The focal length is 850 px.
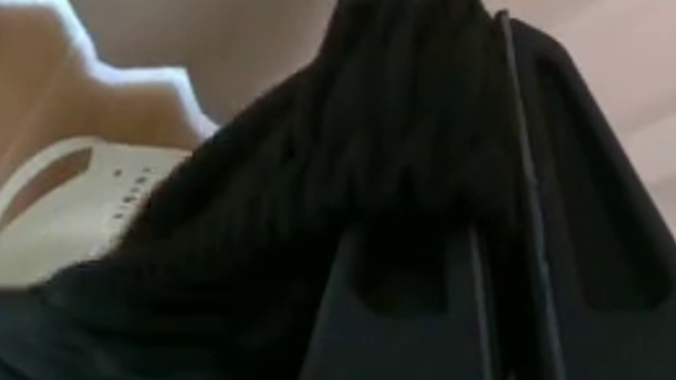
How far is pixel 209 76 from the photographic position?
1250 mm

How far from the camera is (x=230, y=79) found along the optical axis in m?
1.228

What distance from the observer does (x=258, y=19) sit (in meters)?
1.062

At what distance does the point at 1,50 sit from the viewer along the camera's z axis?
1.201 m

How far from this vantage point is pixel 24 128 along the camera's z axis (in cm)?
119.5

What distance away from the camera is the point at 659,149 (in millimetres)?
998

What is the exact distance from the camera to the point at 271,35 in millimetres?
1080

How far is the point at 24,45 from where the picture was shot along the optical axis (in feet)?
3.996

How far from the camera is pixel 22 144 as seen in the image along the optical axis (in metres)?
1.184

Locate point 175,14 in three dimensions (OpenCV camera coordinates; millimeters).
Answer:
(-213, -232, 1123)
